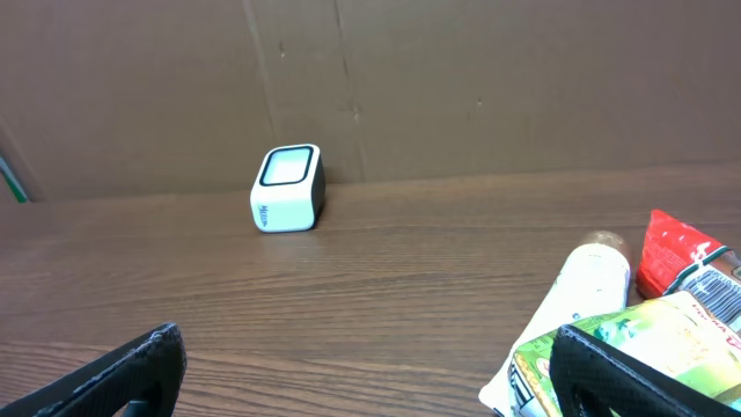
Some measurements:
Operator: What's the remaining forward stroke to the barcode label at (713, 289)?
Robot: 14.5 centimetres from the fingertips.
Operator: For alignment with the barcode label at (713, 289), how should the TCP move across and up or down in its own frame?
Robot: Go 24.4 centimetres to the right and 9.1 centimetres down.
